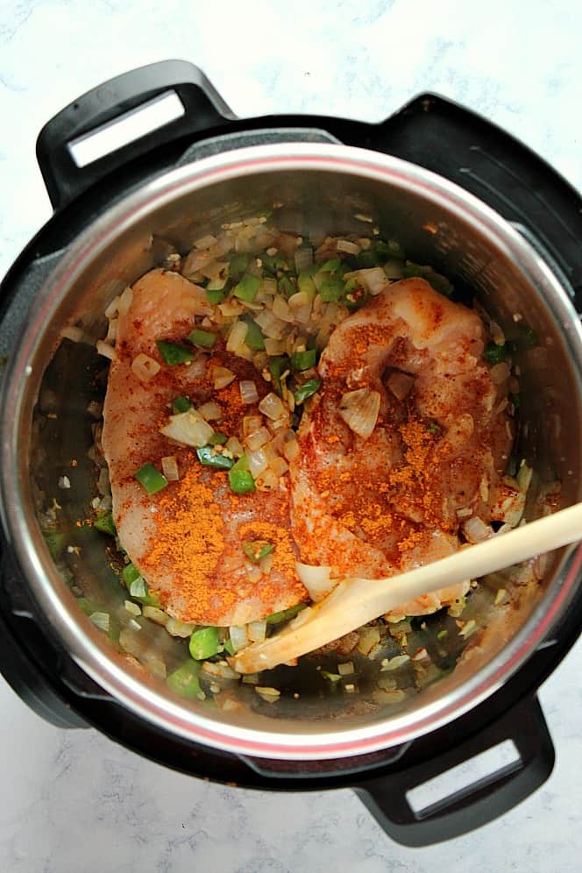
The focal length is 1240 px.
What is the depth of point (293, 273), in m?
0.564
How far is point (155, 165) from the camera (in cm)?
48.9
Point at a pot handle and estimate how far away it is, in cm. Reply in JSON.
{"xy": [472, 795], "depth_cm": 51.6}
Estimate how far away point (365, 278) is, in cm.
55.6
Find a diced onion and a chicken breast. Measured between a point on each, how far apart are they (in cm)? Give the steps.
Diced onion: at (188, 429), depth ≈ 56.7 cm
Chicken breast: at (202, 496), depth ≈ 57.1 cm
Difference in the image plane ≈ 3.2 cm
Depth difference = 57.1 - 56.7 = 0.4 cm
Total distance = √(difference in the image plane² + depth difference²) = √(3.2² + 0.4²) = 3.2 cm
